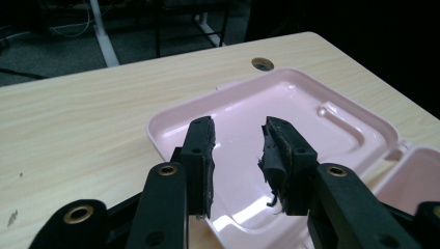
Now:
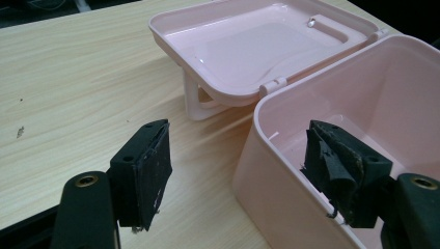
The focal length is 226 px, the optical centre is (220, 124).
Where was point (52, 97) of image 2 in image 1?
[55, 172]
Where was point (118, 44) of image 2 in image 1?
[132, 109]
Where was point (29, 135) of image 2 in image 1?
[22, 223]
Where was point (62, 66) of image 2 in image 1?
[71, 134]
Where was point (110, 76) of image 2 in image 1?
[119, 149]
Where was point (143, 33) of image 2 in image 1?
[159, 97]
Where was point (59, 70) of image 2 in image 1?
[67, 138]
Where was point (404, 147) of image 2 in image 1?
out of view
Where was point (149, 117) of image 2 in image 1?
hidden
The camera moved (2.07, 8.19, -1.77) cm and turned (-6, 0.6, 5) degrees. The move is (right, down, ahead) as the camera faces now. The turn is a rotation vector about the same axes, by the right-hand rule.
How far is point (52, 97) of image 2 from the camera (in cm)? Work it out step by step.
In image 1: (55, 172)
Lens distortion: small
Corrected for the turn = (55, 172) rotated by (6, -0.6, -5) degrees = (58, 162)
Parallax in y = 162 - 97 = 65 px
Pixels from centre = 162 - 124 = 38 px
Depth = (focal length × move down - pixels from centre × move ahead) / parallax = (226 × 8.19 - 38 × (-1.77)) / 65 = (1850.94 - (-67.26)) / 65 = 1918.2 / 65 = 29.5 cm
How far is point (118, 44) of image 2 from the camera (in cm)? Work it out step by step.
In image 1: (132, 109)
Lens distortion: small
Corrected for the turn = (132, 109) rotated by (6, -0.6, -5) degrees = (126, 93)
Parallax in y = 93 - 44 = 49 px
Pixels from centre = 93 - 124 = -31 px
Depth = (focal length × move down - pixels from centre × move ahead) / parallax = (226 × 8.19 - (-31) × (-1.77)) / 49 = (1850.94 - 54.87) / 49 = 1796.07 / 49 = 36.7 cm
